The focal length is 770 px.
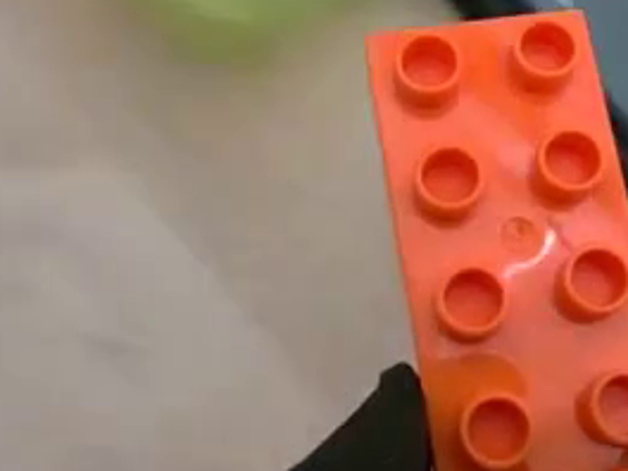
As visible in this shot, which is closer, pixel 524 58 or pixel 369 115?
pixel 524 58

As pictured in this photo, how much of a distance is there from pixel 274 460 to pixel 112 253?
88 millimetres

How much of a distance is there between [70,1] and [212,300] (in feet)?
0.399

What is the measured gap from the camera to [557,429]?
3.45 inches

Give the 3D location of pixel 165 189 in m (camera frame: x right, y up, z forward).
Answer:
(-0.050, 0.016, 0.286)

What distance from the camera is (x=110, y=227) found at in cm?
27.8

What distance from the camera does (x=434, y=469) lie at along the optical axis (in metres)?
0.090

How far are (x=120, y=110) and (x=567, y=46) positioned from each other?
217 mm

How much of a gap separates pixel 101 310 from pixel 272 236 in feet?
0.205

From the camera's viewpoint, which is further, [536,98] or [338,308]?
[338,308]

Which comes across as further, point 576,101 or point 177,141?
point 177,141

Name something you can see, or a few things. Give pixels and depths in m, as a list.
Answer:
- orange block (524, 255): 0.093 m

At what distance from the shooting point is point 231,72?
0.307 meters

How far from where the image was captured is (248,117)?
11.91 inches

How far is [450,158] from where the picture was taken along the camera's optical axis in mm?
97

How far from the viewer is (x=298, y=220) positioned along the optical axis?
0.293m

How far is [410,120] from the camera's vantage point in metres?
0.100

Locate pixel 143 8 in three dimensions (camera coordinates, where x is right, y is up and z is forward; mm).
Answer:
(-60, 82, 299)
